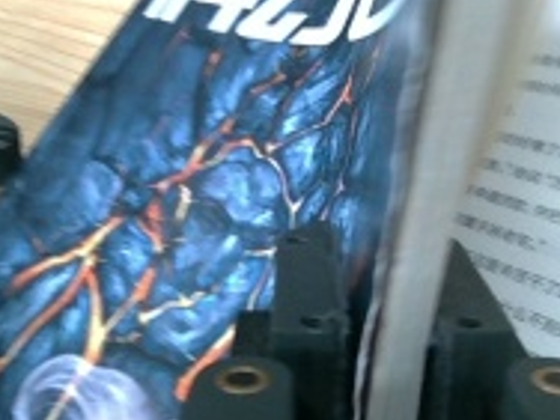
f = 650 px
how far away is pixel (31, 72) from the camera in this shot

approx. 24.3cm

Tell me the distance from the viewpoint to pixel (159, 290).

approx. 15.3cm

What's the 3D distance the magazine seen at (275, 162) to pixel (207, 135)?

approx. 2.5cm

